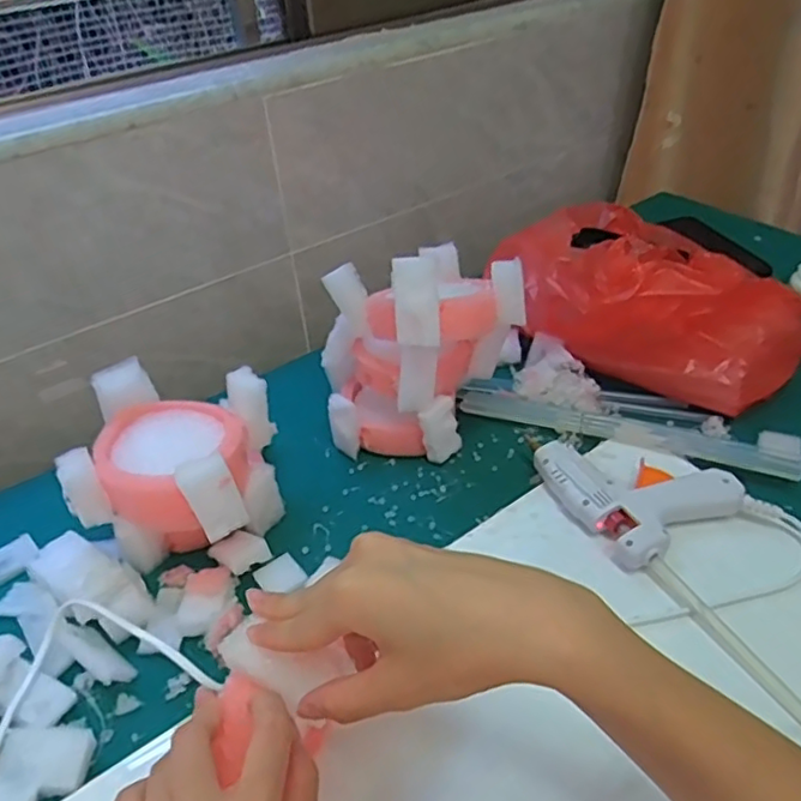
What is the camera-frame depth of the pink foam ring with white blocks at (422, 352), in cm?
56.2
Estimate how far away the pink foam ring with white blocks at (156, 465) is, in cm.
50.4
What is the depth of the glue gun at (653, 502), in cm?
52.0
